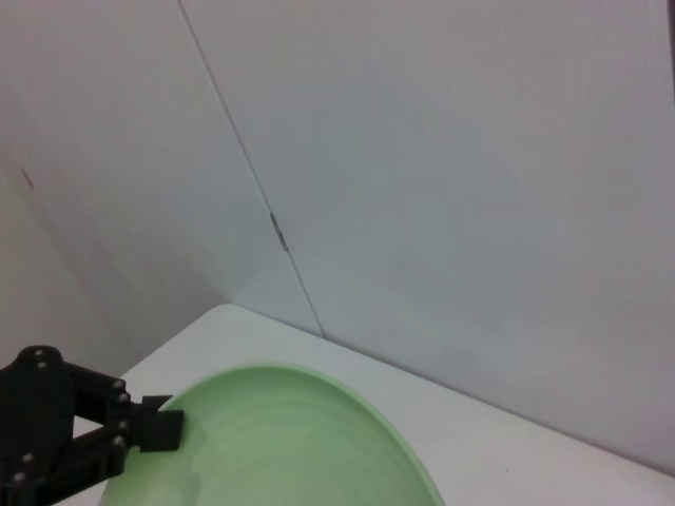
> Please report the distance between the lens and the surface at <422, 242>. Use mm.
Depth: 505 millimetres.
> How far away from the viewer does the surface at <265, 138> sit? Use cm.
That's 58.1 centimetres.
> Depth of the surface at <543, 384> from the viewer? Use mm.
It's roughly 500 millimetres from the lens.
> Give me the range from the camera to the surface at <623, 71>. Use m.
Roughly 0.317 metres from the viewpoint.
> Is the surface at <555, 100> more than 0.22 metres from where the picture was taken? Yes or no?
yes
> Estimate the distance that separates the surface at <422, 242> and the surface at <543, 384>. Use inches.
They're about 5.7 inches apart.
